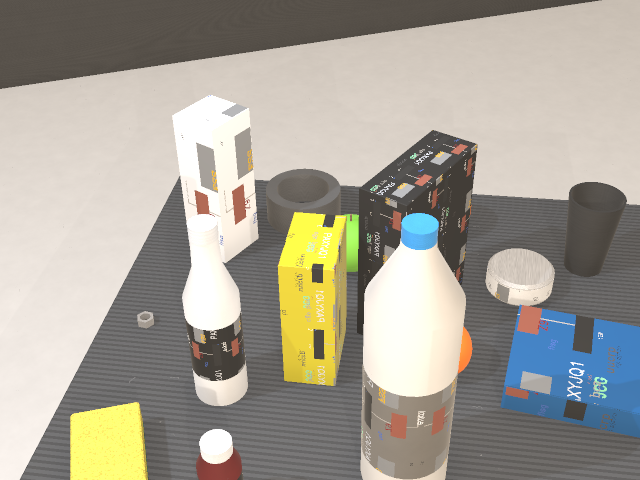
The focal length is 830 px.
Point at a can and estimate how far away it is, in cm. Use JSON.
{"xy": [520, 277], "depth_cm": 105.2}
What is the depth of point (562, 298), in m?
1.07
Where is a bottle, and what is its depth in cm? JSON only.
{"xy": [213, 318], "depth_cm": 85.4}
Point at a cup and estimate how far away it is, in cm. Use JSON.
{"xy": [591, 226], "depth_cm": 104.9}
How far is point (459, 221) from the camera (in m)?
1.01
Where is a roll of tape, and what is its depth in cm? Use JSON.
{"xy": [298, 192], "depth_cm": 125.1}
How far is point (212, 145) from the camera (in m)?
1.03
